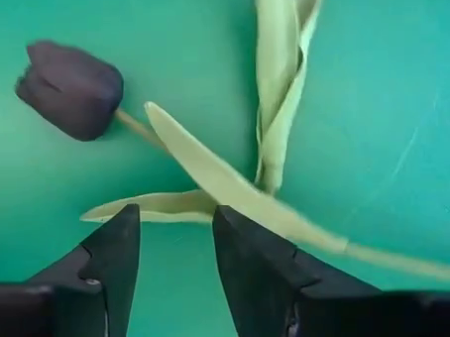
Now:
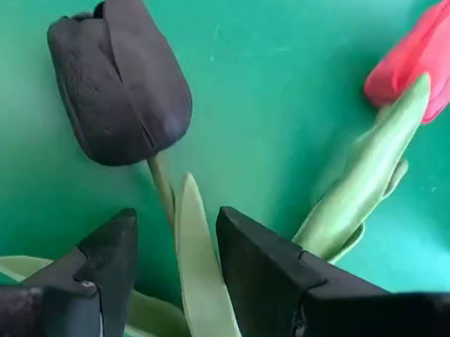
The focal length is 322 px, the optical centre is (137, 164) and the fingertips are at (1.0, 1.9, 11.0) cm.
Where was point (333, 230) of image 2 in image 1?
[276, 71]
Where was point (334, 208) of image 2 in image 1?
[267, 54]
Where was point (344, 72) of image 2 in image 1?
out of view
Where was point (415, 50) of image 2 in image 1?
out of view
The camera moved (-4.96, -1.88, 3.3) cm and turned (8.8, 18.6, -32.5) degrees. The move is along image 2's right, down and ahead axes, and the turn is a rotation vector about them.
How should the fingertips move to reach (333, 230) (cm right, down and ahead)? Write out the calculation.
Match in image 1: (276, 71)
Lens distortion: small
Corrected for the turn = (276, 71) rotated by (-8.8, -18.6, 32.5) degrees = (179, 178)
Shift in x = 179 − 333 = -154 px
Pixels from centre = 179 − 137 = 42 px
Depth = (focal length × move right − pixels from centre × move ahead) / shift = (322 × (-4.96) − 42 × 3.3) / (-154) = (-1597.12 − 138.6) / (-154) = -1735.72 / (-154) = 11.3 cm
Right of the camera = (x − centre x) × depth / focal length = (333 − 137) × 11.3 / 322 = 6.9 cm
Down from the camera = (y − centre y) × depth / focal length = (230 − 164) × 11.3 / 322 = 2.3 cm
Offset = (right, down, depth) − fingertips = (6.9, 2.3, 11.3) − (1.0, 1.9, 11.0) = (5.9, 0.4, 0.3) cm
If I closed now, would that point be between the fingertips? no
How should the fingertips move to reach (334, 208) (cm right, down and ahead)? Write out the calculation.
Match in image 1: (267, 54)
Lens distortion: small
Corrected for the turn = (267, 54) rotated by (-8.8, -18.6, 32.5) degrees = (180, 161)
Shift in x = 180 − 334 = -154 px
Pixels from centre = 180 − 137 = 43 px
Depth = (focal length × move right − pixels from centre × move ahead) / shift = (322 × (-4.96) − 43 × 3.3) / (-154) = (-1597.12 − 141.9) / (-154) = -1739.02 / (-154) = 11.3 cm
Right of the camera = (x − centre x) × depth / focal length = (334 − 137) × 11.3 / 322 = 6.9 cm
Down from the camera = (y − centre y) × depth / focal length = (208 − 164) × 11.3 / 322 = 1.5 cm
Offset = (right, down, depth) − fingertips = (6.9, 1.5, 11.3) − (1.0, 1.9, 11.0) = (5.9, -0.4, 0.3) cm
If I closed now, would that point be between the fingertips? no
